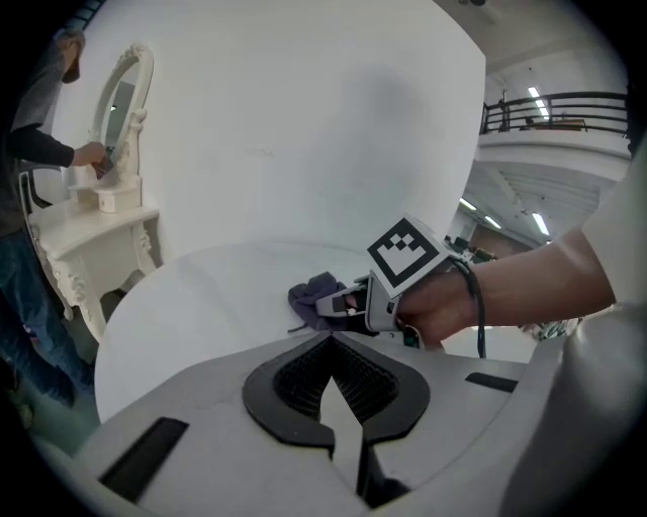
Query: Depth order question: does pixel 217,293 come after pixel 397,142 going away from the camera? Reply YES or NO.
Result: NO
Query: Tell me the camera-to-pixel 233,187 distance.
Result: Approximately 43.9 centimetres.
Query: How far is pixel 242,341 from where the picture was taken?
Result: About 17.7 centimetres.
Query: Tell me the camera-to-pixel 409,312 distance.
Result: Its depth is about 14.0 centimetres.
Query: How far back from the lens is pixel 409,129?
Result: Estimated at 39.8 centimetres.
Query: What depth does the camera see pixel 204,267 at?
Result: About 27.0 centimetres from the camera.
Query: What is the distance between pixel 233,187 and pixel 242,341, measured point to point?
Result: My estimate is 48.5 centimetres.
